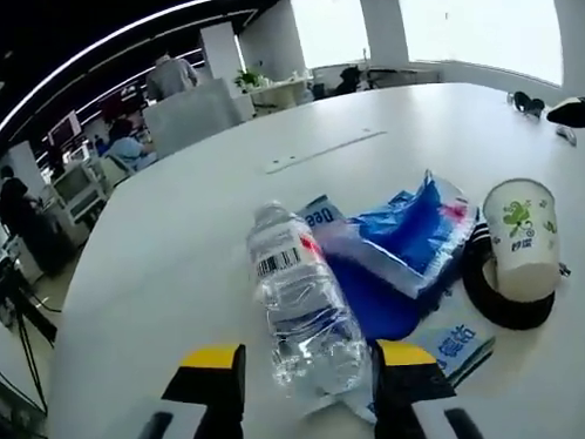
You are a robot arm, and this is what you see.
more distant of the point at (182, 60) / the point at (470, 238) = the point at (182, 60)
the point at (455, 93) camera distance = 889 millimeters
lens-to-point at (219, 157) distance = 607 millimeters
